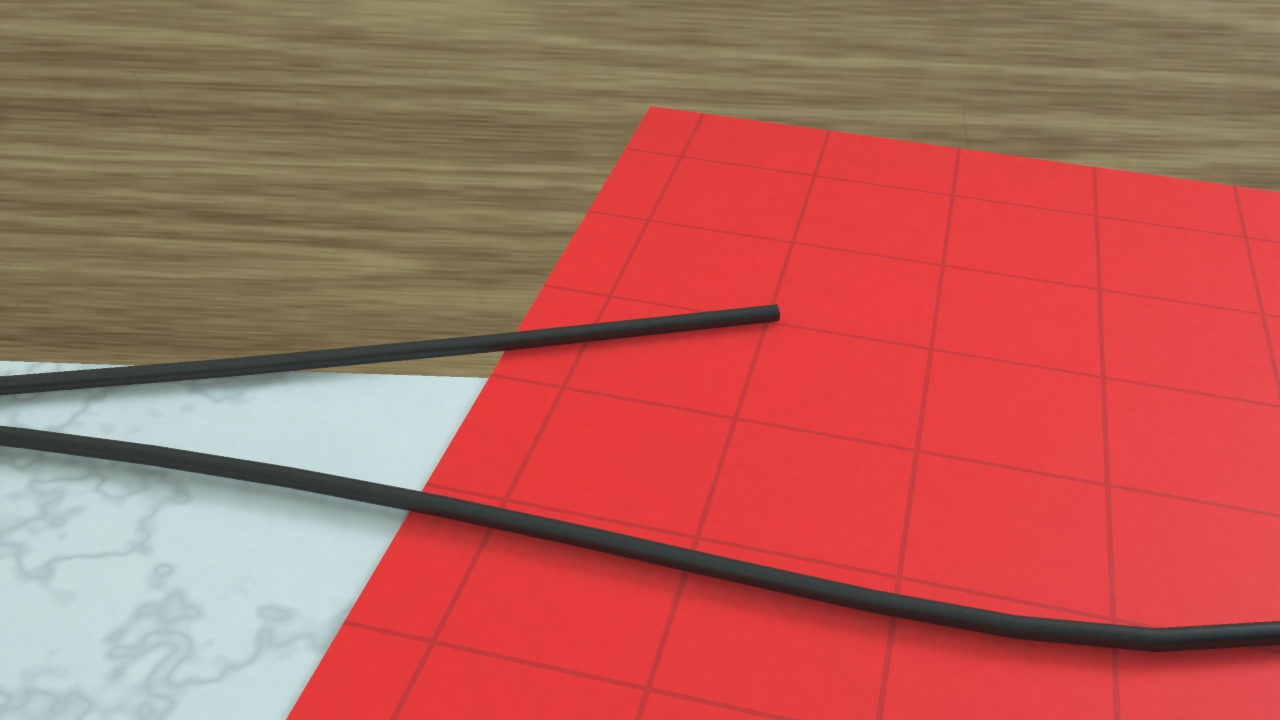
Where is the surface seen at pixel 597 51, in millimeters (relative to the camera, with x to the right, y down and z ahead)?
(-18, -133, 583)

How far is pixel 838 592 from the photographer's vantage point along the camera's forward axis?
7.51 inches

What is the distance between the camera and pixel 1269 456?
22.3cm

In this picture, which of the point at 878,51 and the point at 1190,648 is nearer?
the point at 1190,648

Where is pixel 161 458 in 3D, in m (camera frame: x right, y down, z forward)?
(-0.075, 0.015, 0.211)

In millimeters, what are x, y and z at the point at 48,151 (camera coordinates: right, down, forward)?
(-271, -95, 616)

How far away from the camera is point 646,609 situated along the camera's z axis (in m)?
0.19

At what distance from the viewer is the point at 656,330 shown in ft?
0.80

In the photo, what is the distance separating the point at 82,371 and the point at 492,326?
0.44 m

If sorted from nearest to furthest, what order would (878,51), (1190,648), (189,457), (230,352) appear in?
(1190,648) < (189,457) < (878,51) < (230,352)

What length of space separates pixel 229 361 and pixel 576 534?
74 millimetres

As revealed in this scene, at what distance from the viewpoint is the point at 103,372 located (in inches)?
8.96

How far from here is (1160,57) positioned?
0.58 metres

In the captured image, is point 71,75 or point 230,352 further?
point 230,352

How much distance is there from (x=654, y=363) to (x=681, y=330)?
0.034 feet

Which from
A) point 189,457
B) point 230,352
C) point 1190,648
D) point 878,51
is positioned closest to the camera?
point 1190,648

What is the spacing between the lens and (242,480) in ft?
0.69

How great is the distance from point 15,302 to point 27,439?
50.0 cm

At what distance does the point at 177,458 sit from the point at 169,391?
23 mm

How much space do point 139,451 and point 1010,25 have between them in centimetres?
45.9

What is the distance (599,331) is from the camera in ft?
0.80

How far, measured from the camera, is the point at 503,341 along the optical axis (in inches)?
9.42

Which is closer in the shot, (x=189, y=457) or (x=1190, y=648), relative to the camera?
(x=1190, y=648)
